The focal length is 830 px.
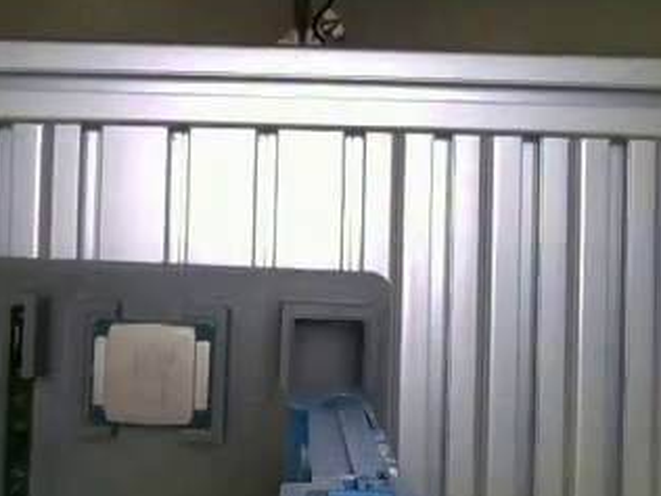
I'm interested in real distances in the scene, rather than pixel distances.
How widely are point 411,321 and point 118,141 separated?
0.154 m

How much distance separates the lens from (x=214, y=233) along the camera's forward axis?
1.202ft

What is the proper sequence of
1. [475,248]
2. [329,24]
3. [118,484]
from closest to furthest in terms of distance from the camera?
[118,484], [475,248], [329,24]

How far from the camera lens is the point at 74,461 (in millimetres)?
349

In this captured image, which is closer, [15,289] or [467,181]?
[15,289]

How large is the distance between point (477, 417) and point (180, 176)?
6.73 inches

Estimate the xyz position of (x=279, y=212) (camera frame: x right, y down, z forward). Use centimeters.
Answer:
(-2.3, -1.6, 36.9)

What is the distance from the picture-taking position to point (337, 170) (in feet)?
1.220

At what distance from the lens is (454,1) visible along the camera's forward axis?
3.900 ft

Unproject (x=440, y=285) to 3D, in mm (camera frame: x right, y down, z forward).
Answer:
(49, 17, 371)

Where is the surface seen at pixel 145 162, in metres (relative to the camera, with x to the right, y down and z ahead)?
(-0.083, -0.038, 0.366)

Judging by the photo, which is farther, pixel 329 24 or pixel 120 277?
pixel 329 24

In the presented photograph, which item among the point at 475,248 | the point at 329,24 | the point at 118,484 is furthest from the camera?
the point at 329,24

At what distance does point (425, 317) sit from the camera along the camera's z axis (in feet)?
1.215

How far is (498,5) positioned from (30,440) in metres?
1.018

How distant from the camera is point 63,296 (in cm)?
35.2

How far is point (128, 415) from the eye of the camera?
339 mm

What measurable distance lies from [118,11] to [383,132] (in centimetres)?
91.1

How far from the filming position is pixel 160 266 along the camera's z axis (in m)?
0.357

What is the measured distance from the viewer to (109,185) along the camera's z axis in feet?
1.196

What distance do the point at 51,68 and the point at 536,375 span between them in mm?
257

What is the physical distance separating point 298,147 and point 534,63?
11.4 centimetres

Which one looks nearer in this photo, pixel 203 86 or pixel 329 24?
pixel 203 86
